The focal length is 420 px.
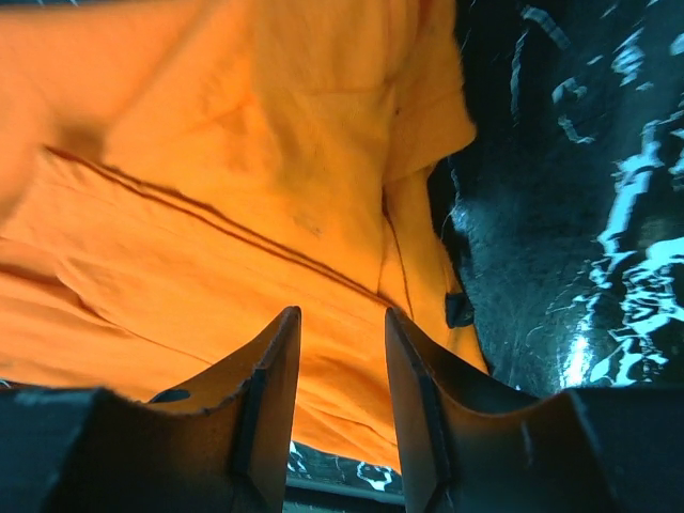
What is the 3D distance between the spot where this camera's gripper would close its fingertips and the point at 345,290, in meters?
0.032

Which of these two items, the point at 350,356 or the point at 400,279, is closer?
the point at 400,279

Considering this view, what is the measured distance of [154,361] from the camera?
0.816 feet

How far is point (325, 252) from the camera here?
0.172 m

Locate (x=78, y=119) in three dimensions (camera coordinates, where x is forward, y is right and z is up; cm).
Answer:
(16.0, -10.4, 5.5)

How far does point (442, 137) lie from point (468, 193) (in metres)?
0.037

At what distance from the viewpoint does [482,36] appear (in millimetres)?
128

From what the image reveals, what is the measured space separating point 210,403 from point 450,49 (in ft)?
0.357

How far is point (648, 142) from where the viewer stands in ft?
0.443

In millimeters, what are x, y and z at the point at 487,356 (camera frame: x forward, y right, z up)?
(202, 69, -46)

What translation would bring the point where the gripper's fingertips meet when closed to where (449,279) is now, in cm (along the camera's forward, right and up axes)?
(0.9, 4.1, 1.2)

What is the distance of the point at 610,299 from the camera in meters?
0.171

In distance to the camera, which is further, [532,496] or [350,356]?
[350,356]

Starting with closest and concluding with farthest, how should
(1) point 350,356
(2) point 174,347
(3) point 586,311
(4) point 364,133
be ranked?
(4) point 364,133, (3) point 586,311, (1) point 350,356, (2) point 174,347

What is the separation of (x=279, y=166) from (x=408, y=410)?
90 millimetres

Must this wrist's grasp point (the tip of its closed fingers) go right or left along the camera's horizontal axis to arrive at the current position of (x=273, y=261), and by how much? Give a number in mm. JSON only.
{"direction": "left", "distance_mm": 30}

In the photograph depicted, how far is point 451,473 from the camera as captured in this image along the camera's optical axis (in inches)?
2.40

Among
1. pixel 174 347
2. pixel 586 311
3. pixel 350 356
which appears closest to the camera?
pixel 586 311

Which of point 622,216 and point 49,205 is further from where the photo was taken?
point 49,205

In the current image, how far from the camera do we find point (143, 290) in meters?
0.209

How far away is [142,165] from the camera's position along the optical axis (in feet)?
0.539

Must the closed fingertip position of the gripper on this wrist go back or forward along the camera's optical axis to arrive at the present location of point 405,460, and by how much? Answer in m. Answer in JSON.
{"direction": "back", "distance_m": 0.046}

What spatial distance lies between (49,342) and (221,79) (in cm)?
22.3

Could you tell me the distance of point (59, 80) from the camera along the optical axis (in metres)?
0.154

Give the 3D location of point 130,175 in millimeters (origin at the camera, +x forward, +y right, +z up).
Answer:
(170, -88, 35)

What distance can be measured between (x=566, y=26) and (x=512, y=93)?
23 millimetres

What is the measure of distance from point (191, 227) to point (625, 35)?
16.7cm
